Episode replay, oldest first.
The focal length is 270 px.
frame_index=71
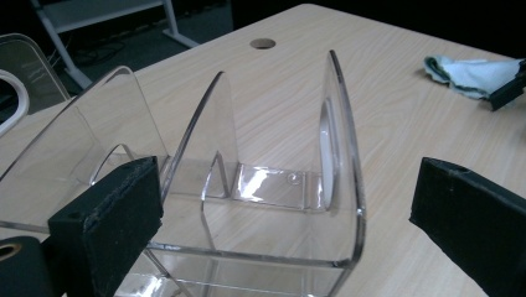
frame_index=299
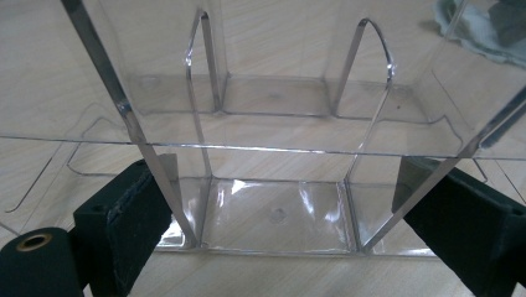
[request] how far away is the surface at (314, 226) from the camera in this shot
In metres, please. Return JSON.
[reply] {"result_m": 0.138}
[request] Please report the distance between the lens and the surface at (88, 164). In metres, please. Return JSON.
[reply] {"result_m": 0.168}
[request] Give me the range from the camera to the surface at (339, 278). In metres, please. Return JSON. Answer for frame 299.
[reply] {"result_m": 0.120}
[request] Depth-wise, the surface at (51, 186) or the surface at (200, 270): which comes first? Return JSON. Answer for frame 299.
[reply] {"result": "surface at (200, 270)"}
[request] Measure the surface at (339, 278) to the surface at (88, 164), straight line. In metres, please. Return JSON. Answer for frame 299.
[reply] {"result_m": 0.160}
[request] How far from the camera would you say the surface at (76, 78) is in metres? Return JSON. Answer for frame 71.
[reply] {"result_m": 1.609}
